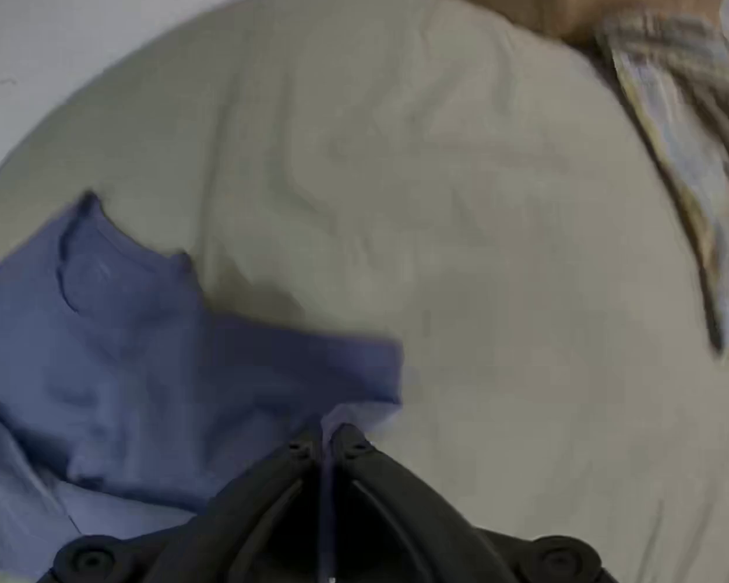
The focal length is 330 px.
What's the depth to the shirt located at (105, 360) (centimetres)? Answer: 17.9 centimeters
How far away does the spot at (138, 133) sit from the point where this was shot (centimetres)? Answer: 29.5 centimeters
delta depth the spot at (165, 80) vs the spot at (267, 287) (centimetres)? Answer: 15.9 centimeters
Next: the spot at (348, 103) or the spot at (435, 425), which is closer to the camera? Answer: the spot at (435, 425)
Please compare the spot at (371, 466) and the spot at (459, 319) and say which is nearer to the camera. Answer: the spot at (371, 466)
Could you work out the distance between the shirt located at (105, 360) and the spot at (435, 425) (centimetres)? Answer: 21.6 centimeters
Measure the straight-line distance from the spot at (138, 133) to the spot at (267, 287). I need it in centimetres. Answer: 29.2 centimeters
